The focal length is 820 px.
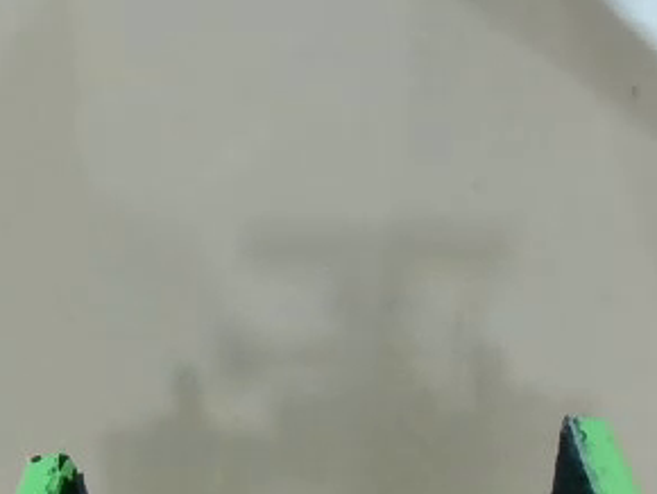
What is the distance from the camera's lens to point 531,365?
0.832 ft

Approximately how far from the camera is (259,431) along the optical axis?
25.2 centimetres

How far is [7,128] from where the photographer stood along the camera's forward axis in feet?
0.86

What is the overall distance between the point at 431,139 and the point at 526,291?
0.06 m

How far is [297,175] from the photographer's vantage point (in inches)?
10.20

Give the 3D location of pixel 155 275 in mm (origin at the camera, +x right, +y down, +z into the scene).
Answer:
(-55, 9, 256)

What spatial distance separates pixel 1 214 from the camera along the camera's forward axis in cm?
25.8

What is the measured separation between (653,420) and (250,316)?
5.36 inches

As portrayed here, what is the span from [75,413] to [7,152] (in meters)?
0.09

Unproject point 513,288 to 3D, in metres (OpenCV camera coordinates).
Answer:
(0.059, 0.013, 0.256)

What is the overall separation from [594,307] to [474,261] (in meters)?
0.04

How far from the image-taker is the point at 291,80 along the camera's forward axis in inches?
10.31

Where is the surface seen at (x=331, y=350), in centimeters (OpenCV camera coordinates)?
(0.1, 3.2, 25.4)

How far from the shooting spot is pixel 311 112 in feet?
0.86

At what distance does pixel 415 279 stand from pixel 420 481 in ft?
0.21

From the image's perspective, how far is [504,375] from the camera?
0.25m

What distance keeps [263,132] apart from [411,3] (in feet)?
0.22

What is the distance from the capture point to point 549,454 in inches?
9.88
